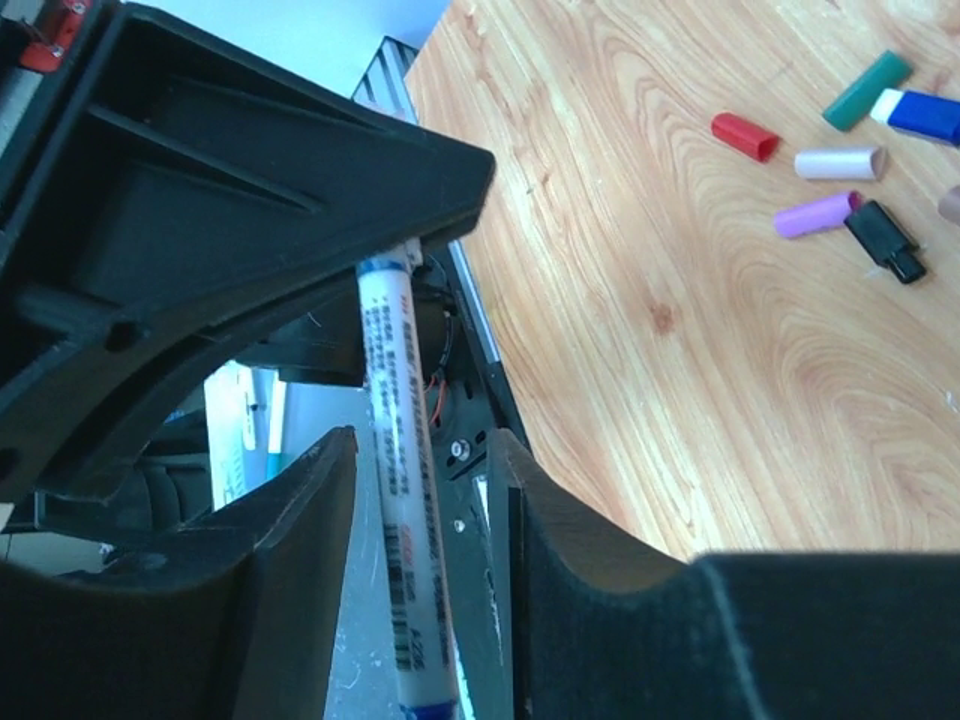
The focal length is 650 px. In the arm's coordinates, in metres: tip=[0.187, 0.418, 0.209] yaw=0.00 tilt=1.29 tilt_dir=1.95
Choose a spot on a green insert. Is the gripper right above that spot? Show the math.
Green insert: pixel (888, 71)
Spot straight below the gripper: (803, 472)
Offset right in the picture ~ 0.057 m
Offset up in the picture ~ 0.147 m
Picture right, in the arm's axes = (cos(yaw), sin(yaw)) = (cos(0.00), sin(0.00)) = (1.000, 0.000)
Picture up, in the arm's axes = (-sin(yaw), cos(yaw)) = (0.000, 1.000)
Move = offset right * picture right + offset up * picture up = 0.057 * (1.000, 0.000) + 0.147 * (0.000, 1.000) = (0.057, 0.147) m
Goal = tip + move = (0.187, 0.418) + (0.057, 0.147) = (0.244, 0.565) m
Length of the move = sqrt(0.057**2 + 0.147**2) = 0.158 m
Lined up (within 0.02 m)? 0.158 >= 0.02, so no
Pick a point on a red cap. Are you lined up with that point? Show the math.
Red cap: pixel (755, 141)
Spot straight below the gripper: (803, 472)
Offset right in the picture ~ 0.004 m
Offset up in the picture ~ 0.143 m
Picture right, in the arm's axes = (cos(yaw), sin(yaw)) = (cos(0.00), sin(0.00)) = (1.000, 0.000)
Picture up, in the arm's axes = (-sin(yaw), cos(yaw)) = (0.000, 1.000)
Move = offset right * picture right + offset up * picture up = 0.004 * (1.000, 0.000) + 0.143 * (0.000, 1.000) = (0.004, 0.143) m
Goal = tip + move = (0.187, 0.418) + (0.004, 0.143) = (0.191, 0.561) m
Length of the move = sqrt(0.004**2 + 0.143**2) = 0.143 m
Lined up (within 0.02 m)? 0.143 >= 0.02, so no
